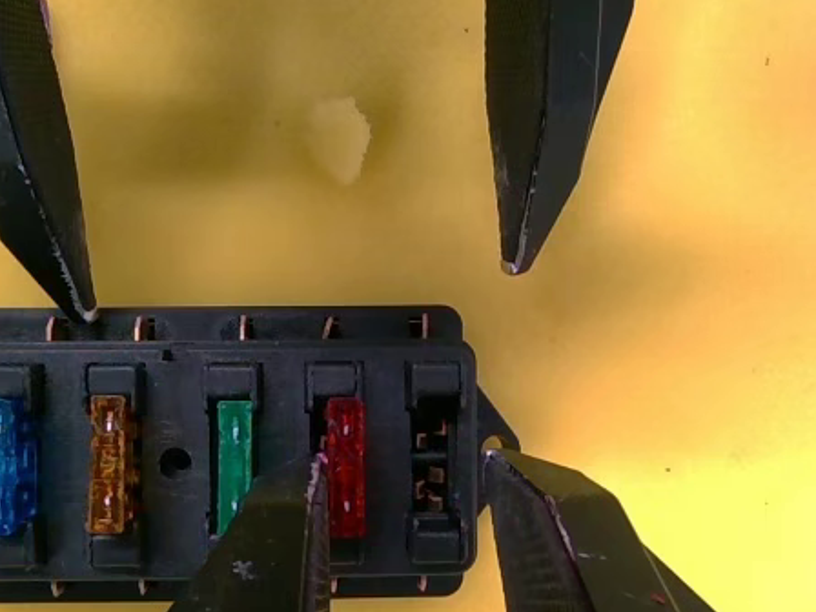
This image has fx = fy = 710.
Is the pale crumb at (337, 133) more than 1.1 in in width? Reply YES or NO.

NO.

